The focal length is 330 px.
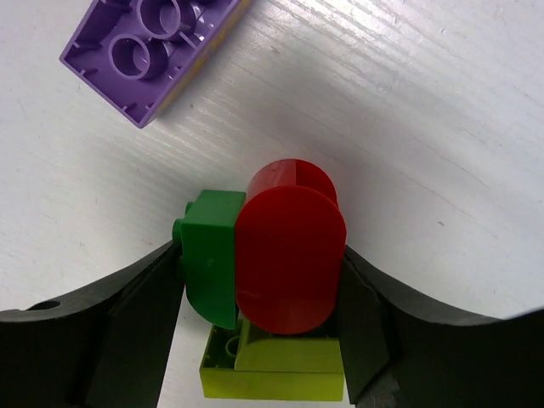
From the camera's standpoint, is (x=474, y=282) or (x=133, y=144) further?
(x=474, y=282)

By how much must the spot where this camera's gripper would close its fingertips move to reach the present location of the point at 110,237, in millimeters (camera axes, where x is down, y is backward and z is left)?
(-3, -8, 70)

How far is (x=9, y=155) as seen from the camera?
0.142m

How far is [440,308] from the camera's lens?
7.5cm

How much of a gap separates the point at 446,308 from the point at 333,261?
4.5cm

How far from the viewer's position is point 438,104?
0.409 ft

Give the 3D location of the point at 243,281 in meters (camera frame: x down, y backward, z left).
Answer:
(0.027, -0.122, 0.011)

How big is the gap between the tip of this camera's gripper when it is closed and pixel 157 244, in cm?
4.9

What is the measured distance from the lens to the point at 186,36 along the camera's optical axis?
0.102m

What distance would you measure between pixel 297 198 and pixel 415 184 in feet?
0.197

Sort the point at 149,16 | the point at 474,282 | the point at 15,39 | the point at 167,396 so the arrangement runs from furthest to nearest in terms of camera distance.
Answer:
1. the point at 167,396
2. the point at 474,282
3. the point at 15,39
4. the point at 149,16

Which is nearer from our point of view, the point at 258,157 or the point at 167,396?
the point at 258,157

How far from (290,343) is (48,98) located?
13.9 centimetres

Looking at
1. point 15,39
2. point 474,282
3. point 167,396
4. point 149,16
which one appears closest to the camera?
point 149,16

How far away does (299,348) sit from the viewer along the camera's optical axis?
137mm

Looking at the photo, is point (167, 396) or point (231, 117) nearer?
point (231, 117)

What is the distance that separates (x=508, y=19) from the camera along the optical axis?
0.367 ft

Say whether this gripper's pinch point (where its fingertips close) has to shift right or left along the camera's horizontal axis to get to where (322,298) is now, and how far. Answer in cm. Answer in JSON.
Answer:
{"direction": "right", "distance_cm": 2.5}

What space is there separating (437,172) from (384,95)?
3.9 centimetres

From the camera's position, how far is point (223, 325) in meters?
0.132

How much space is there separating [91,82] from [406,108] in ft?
0.363

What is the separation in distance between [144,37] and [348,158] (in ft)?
0.276

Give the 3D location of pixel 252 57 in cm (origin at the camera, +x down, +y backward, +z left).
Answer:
(-5.5, -12.1, 0.7)

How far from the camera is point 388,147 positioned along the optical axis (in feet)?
0.434

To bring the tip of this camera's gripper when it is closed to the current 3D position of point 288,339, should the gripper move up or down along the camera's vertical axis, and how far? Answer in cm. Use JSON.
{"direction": "down", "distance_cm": 3.7}

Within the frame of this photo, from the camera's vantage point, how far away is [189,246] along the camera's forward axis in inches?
4.61

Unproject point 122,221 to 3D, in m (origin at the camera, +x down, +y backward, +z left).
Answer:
(0.006, -0.153, 0.069)
